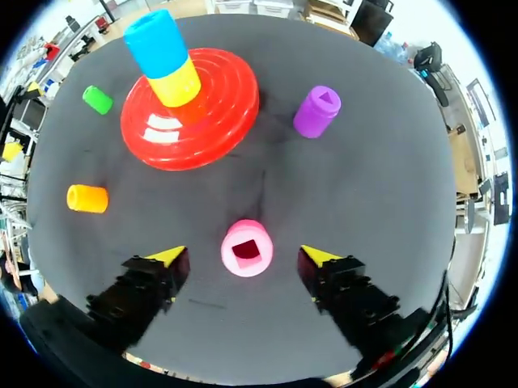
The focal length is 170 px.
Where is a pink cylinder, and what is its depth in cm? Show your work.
Position in the image: (247, 246)
Edges: (221, 248), (272, 248)
Span in the image = 272 - 221 = 51 px
True span: about 3.2 cm
Depth = focal length * true span / span in the image = 170 * 3.2 / 51 = 10.7 cm
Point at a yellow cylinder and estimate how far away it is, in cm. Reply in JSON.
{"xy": [175, 89], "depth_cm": 12.6}
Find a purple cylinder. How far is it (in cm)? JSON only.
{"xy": [320, 105], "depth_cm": 12.2}
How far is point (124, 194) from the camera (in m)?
0.163
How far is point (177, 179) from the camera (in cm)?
16.6
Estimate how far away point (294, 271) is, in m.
0.157
